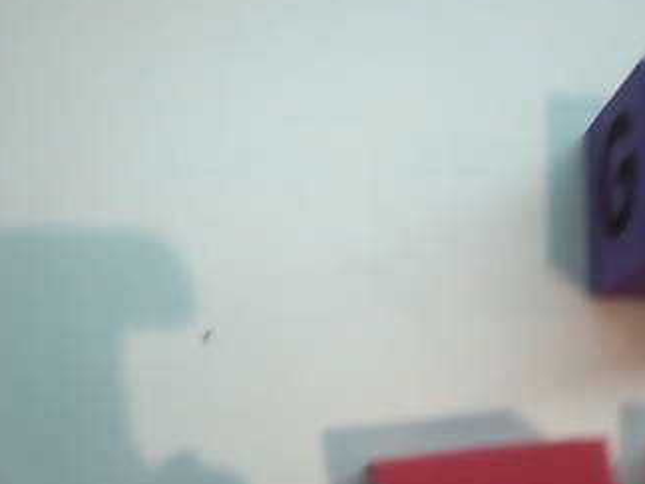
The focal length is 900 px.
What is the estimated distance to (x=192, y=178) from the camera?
257 mm

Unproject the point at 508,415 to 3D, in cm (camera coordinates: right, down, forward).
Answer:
(5.0, 4.7, 24.0)

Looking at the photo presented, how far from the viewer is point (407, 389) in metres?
0.24

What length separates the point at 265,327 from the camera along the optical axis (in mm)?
247

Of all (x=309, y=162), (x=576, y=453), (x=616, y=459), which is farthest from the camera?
(x=309, y=162)

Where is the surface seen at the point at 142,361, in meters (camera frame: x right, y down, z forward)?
(-0.049, 0.033, 0.245)

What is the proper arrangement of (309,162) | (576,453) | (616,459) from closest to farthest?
(576,453) → (616,459) → (309,162)

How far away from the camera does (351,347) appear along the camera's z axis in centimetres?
24.5

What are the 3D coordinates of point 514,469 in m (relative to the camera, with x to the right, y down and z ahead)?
(0.041, 0.048, 0.188)

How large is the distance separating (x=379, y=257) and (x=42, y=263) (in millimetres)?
93

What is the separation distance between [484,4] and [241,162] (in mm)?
84

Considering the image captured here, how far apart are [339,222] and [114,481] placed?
9.3 cm

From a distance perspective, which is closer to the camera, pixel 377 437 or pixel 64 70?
pixel 377 437

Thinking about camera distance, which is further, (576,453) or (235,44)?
(235,44)

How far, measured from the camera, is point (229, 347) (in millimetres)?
245

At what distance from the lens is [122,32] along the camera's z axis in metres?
0.27

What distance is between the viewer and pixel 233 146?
0.850 feet

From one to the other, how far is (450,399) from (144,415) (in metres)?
0.08

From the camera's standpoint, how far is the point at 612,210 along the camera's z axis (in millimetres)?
229

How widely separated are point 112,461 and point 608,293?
140 mm

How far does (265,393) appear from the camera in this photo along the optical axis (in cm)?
24.2

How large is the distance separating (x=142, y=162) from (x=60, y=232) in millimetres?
30

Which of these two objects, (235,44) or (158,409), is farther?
(235,44)
